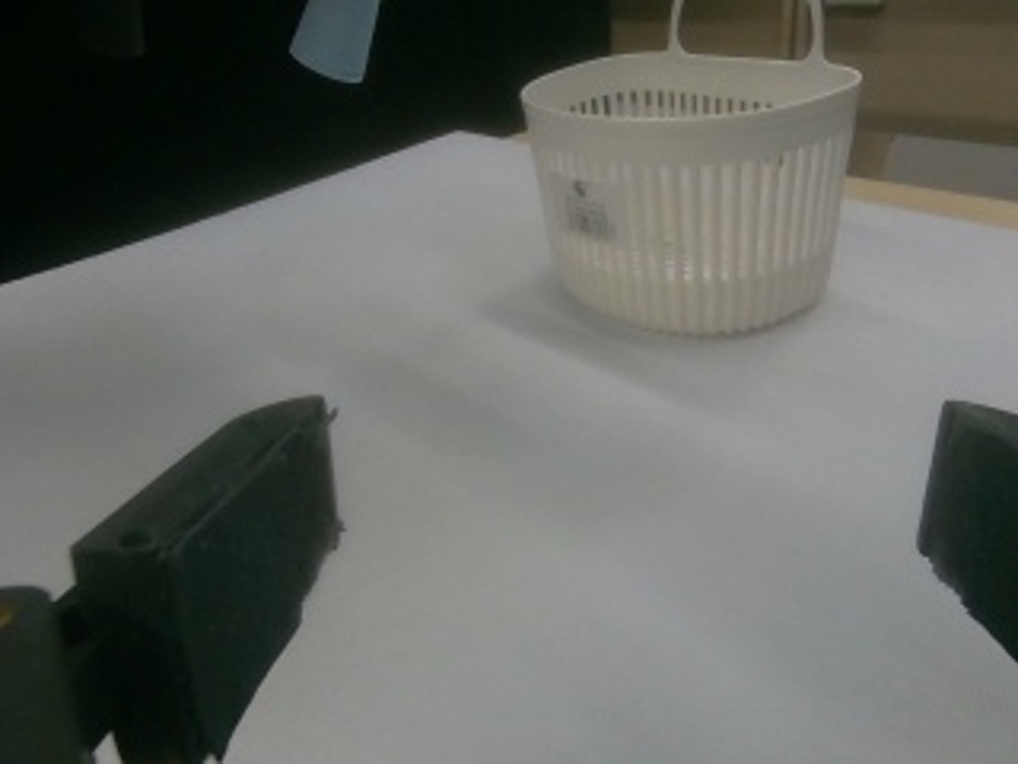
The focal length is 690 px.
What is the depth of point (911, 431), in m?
0.258
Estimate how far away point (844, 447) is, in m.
0.254
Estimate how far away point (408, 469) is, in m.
0.268
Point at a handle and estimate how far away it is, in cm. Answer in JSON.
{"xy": [812, 55], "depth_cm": 32.7}
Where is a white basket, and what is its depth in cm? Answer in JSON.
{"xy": [691, 144], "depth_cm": 27.3}
